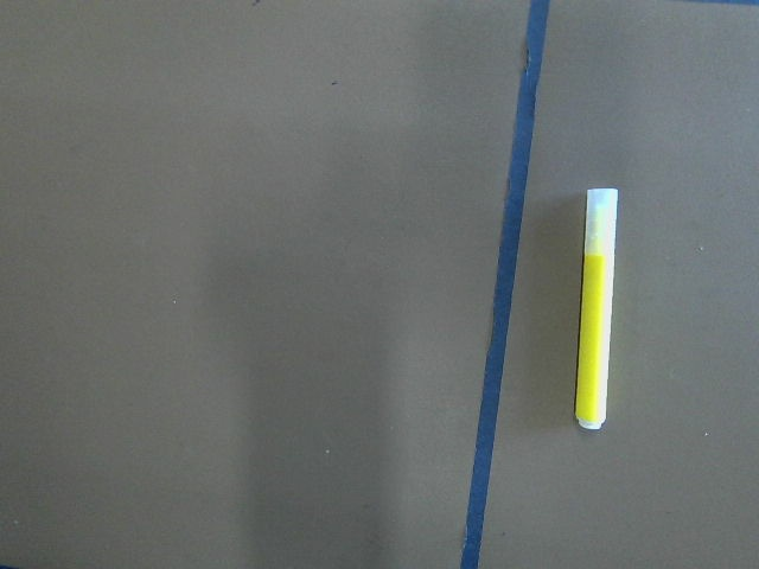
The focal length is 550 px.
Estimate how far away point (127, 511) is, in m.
0.355
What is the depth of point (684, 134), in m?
0.296
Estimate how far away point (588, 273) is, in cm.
29.9
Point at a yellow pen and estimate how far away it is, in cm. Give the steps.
Position in the image: (601, 200)
Endpoints: (589, 428), (602, 189)
Span in the image = √((602 - 589)² + (428 - 189)²) = 239 px
True span ≈ 13.2 cm
Depth = focal length × true span / span in the image = 550 × 13.2 / 239 = 30.4 cm
